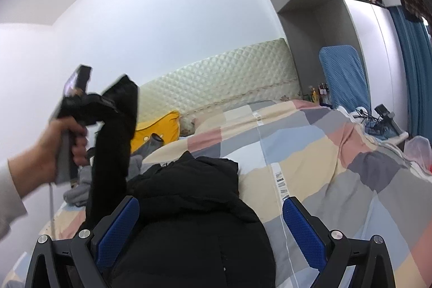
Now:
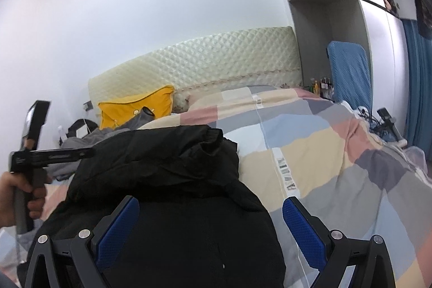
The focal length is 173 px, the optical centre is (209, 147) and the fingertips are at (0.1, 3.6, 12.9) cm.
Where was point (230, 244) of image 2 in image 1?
[230, 251]
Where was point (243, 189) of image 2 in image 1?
[242, 205]
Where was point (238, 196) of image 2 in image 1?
[237, 211]
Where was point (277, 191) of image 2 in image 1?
[273, 204]
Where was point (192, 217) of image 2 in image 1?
[199, 230]
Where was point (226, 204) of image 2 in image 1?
[227, 217]
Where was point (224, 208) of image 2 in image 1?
[226, 222]
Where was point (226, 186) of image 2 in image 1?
[227, 203]
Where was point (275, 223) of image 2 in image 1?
[268, 232]
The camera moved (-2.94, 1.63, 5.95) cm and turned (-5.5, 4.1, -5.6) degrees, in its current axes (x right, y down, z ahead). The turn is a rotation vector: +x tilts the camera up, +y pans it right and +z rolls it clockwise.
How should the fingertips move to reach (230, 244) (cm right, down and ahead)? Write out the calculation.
In image 1: (230, 251)
Lens distortion: large, but it has little effect on this depth
Corrected for the turn = (230, 251) rotated by (5.5, -4.1, 5.6) degrees = (208, 230)
Shift in x = 208 - 230 = -22 px
Pixels from centre = 208 - 209 = -1 px
Depth = (focal length · move right - pixels from centre · move ahead) / shift = (173 · (-2.94) - (-1) · 5.95) / (-22) = (-508.62 - (-5.95)) / (-22) = -502.67 / (-22) = 22.8 cm
Right of the camera ≈ 3.2 cm
Down from the camera ≈ 14.5 cm
From the fingertips = (right, down, depth) - fingertips = (3.2, 14.5, 22.8) - (0.1, 3.6, 12.9) = (3.1, 10.9, 9.9) cm
Is that point where the fingertips would close? no
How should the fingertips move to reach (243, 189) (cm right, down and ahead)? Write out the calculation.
In image 1: (242, 205)
Lens distortion: small
Corrected for the turn = (242, 205) rotated by (5.5, -4.1, 5.6) degrees = (224, 189)
Shift in x = 224 - 243 = -19 px
Pixels from centre = 224 - 209 = 15 px
Depth = (focal length · move right - pixels from centre · move ahead) / shift = (173 · (-2.94) - 15 · 5.95) / (-19) = (-508.62 - 89.25) / (-19) = -597.87 / (-19) = 31.5 cm
Right of the camera ≈ 6.5 cm
Down from the camera ≈ 8.0 cm
From the fingertips = (right, down, depth) - fingertips = (6.5, 8.0, 31.5) - (0.1, 3.6, 12.9) = (6.4, 4.4, 18.6) cm
Is that point where the fingertips would close? no
